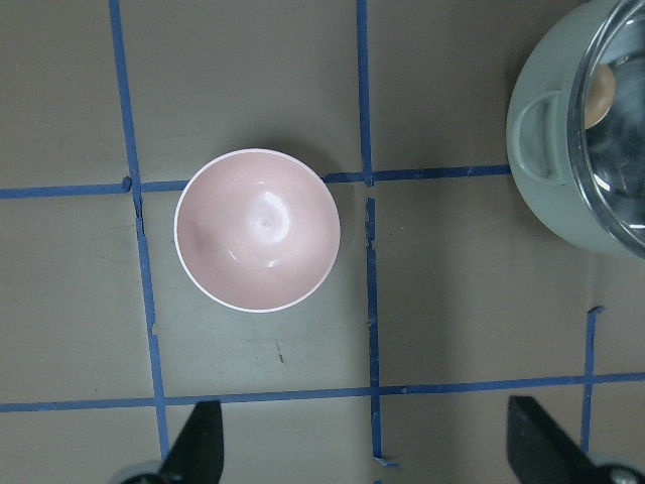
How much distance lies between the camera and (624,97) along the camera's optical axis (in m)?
0.43

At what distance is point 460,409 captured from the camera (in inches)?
20.57

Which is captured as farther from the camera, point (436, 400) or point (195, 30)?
point (436, 400)

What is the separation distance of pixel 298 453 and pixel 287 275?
21.3 centimetres

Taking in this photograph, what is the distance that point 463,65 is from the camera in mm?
462

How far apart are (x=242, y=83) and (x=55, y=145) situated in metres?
0.20

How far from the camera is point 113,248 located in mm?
488

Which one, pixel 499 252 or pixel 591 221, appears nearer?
pixel 591 221

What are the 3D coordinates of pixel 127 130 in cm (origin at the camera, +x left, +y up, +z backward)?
(20.0, 11.1, -46.8)

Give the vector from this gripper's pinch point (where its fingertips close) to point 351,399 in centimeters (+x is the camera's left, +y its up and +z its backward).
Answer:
(-1.5, -11.8, -35.9)

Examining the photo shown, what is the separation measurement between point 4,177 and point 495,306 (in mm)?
529

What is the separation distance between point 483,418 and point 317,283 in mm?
263

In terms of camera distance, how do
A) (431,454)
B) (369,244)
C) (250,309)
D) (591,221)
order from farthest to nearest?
(431,454)
(369,244)
(250,309)
(591,221)

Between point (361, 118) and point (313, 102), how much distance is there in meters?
0.05

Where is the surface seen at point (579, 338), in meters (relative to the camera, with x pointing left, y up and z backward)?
(-0.277, -0.107, -0.510)

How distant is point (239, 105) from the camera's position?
46.6 cm

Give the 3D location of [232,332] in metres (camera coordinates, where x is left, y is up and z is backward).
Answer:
(0.102, -0.099, -0.505)

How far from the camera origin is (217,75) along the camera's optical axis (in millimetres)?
461

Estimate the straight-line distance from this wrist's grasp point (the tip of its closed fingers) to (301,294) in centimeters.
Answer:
27.9

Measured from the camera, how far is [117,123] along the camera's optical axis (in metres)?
0.47

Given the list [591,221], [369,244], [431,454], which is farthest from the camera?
[431,454]

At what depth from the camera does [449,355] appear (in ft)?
1.68

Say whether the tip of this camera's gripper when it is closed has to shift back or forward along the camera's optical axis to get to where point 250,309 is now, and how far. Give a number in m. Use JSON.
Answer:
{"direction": "forward", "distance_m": 0.275}

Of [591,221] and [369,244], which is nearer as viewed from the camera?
[591,221]

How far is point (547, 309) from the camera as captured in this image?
19.86 inches

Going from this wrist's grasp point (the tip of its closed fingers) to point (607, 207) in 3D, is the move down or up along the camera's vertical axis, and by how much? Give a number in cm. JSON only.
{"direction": "up", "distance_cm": 8.4}

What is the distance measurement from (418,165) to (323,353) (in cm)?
22.5
